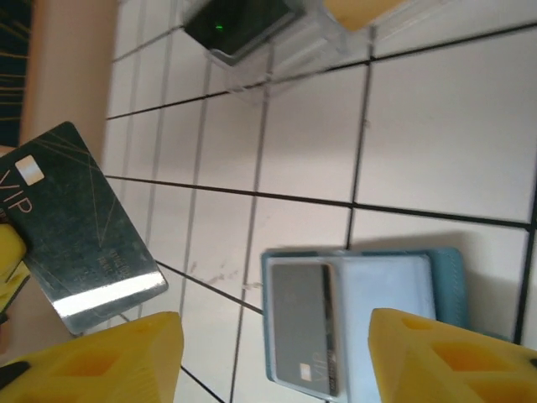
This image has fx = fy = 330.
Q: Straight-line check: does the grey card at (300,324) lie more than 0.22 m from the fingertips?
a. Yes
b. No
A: b
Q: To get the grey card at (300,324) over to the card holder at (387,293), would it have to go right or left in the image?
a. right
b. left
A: a
